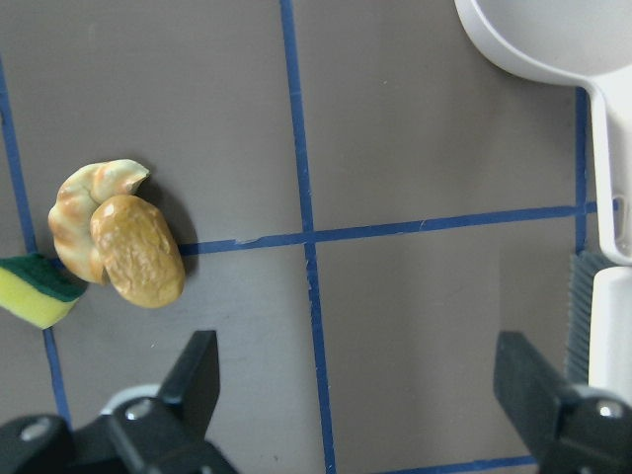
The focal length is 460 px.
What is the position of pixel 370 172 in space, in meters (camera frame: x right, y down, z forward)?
(0.043, -0.054, 0.389)

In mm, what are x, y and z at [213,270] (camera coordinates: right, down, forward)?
(-92, 30, 396)

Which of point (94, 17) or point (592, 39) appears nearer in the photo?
point (94, 17)

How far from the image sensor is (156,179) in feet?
1.255

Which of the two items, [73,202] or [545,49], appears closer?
[73,202]

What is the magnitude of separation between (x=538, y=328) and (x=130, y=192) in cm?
37.1

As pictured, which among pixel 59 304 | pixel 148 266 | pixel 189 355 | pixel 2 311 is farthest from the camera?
pixel 2 311

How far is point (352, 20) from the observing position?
1.220ft

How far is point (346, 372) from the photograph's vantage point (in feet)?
1.352

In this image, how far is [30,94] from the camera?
37.1 cm

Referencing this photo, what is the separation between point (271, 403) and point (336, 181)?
0.208 m

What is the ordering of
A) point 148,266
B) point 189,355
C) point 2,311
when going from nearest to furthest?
1. point 189,355
2. point 148,266
3. point 2,311

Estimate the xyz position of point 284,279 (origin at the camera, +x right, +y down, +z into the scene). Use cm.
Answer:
(-3.1, 3.9, 39.9)

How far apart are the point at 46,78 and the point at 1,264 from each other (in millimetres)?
153

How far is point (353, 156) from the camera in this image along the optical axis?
15.19 inches

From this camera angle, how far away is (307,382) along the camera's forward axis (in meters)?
0.411

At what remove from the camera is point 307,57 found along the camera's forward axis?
37.4cm

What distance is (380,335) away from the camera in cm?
41.0

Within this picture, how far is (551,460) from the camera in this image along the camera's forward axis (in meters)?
0.093

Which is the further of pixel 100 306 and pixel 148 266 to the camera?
pixel 100 306

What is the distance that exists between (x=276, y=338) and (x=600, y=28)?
397 mm

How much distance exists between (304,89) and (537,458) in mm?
325

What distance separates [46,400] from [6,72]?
28.2cm
